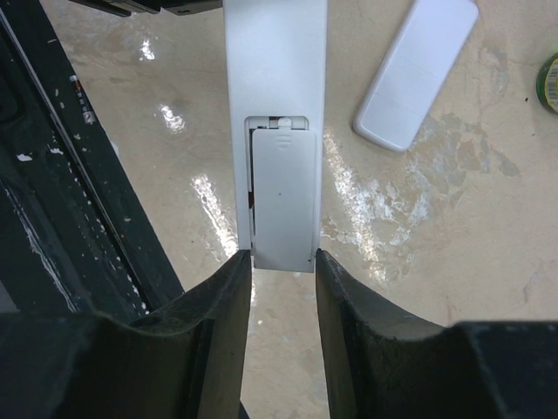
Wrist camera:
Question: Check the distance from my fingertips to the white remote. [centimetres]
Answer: approx. 22.8 centimetres

